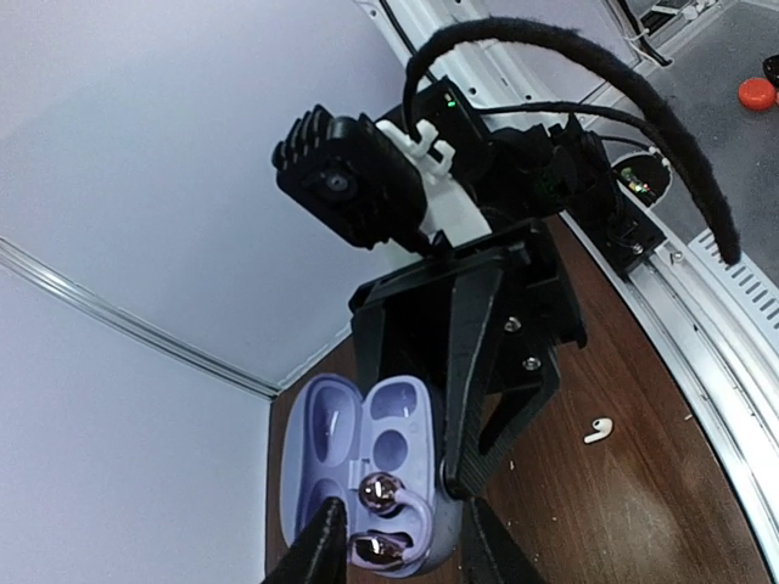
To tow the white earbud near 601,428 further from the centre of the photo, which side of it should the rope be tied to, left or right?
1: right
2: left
1
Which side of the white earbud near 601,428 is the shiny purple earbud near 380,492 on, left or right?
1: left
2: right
1
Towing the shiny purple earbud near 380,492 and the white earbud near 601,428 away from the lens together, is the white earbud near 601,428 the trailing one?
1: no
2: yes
1
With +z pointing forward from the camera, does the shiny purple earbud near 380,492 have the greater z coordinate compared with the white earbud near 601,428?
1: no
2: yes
1
